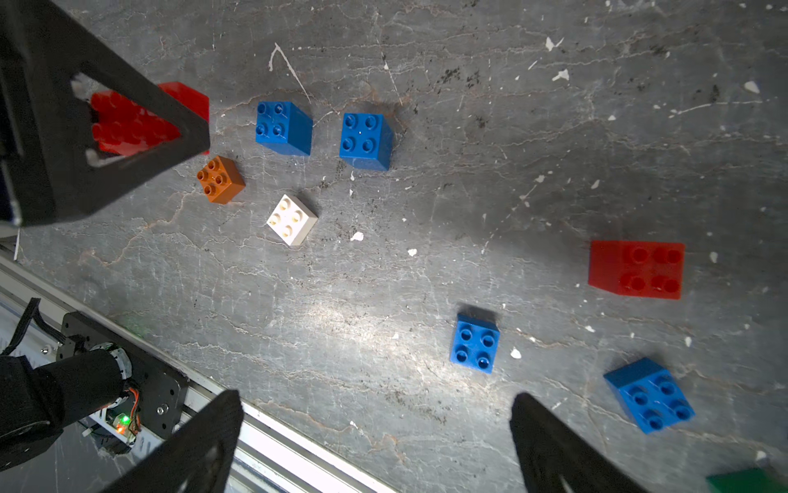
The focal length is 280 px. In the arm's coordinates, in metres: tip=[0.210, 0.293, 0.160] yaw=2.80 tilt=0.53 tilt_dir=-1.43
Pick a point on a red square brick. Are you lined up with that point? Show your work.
Red square brick: at (635, 269)
Spot straight below the gripper: (426, 310)
Offset right in the image ~ 0.129 m
Offset up in the image ~ 0.040 m
Image right, in the arm's axes = (cos(yaw), sin(yaw)) = (cos(2.80), sin(2.80)) = (-0.942, 0.335)
Image up, in the arm's axes = (-sin(yaw), cos(yaw)) = (-0.335, -0.942)
Move = offset right * image right + offset up * image up = 0.129 * (-0.942, 0.335) + 0.040 * (-0.335, -0.942) = (-0.135, 0.006) m
New position = tip + move = (0.210, 0.293) + (-0.135, 0.006) = (0.075, 0.299) m
Length of the move = sqrt((-0.135)**2 + 0.006**2) = 0.135 m
Lined up (within 0.02 m)? 0.135 >= 0.02, so no
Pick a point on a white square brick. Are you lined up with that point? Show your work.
White square brick: at (292, 220)
Spot straight below the gripper: (426, 310)
Offset right in the image ~ -0.117 m
Offset up in the image ~ 0.072 m
Image right, in the arm's axes = (cos(yaw), sin(yaw)) = (cos(2.80), sin(2.80)) = (-0.942, 0.335)
Image up, in the arm's axes = (-sin(yaw), cos(yaw)) = (-0.335, -0.942)
Move = offset right * image right + offset up * image up = -0.117 * (-0.942, 0.335) + 0.072 * (-0.335, -0.942) = (0.086, -0.107) m
New position = tip + move = (0.210, 0.293) + (0.086, -0.107) = (0.296, 0.186) m
Length of the move = sqrt(0.086**2 + (-0.107)**2) = 0.137 m
Lined up (within 0.02 m)? 0.137 >= 0.02, so no
